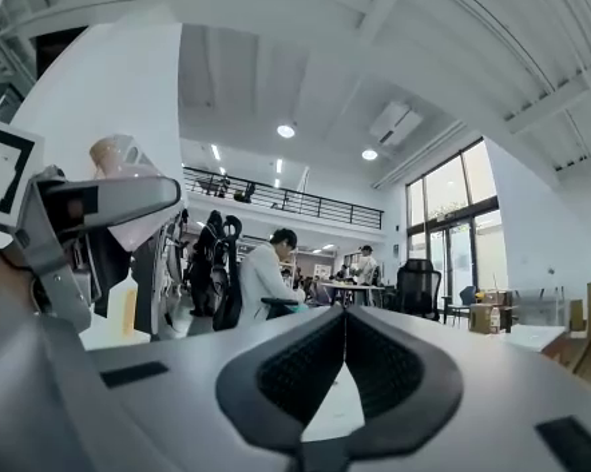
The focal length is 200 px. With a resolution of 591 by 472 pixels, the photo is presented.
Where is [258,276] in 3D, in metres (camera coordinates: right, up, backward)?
(-0.247, -0.267, -1.384)

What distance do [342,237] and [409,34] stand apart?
6.23m

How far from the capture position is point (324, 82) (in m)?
4.55

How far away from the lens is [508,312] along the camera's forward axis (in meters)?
0.91

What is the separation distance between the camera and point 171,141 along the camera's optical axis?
3.17 m

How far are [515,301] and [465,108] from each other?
338.1 centimetres

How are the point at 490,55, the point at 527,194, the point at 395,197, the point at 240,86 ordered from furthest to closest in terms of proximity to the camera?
the point at 395,197
the point at 240,86
the point at 527,194
the point at 490,55

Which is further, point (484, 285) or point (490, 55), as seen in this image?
point (484, 285)

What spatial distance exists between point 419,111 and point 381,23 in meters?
5.02

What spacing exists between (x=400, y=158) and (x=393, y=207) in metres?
1.78

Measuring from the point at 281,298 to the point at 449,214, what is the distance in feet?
16.82

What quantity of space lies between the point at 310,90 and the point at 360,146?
268.5 cm

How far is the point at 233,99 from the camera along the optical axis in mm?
5783

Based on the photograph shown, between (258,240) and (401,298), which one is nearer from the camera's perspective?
(401,298)

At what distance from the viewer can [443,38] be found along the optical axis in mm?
805

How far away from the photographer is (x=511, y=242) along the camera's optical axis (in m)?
2.36

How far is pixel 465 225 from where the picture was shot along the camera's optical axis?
3818 millimetres

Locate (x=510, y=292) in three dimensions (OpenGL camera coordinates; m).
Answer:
(3.570, -1.149, -2.261)

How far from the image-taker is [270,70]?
15.067 ft

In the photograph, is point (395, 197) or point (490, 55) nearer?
point (490, 55)

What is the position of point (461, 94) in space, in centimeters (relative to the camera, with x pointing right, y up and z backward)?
(141.2, 123.8, -111.6)

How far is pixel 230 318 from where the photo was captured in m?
1.28

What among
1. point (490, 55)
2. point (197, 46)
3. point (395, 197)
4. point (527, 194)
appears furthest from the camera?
point (395, 197)
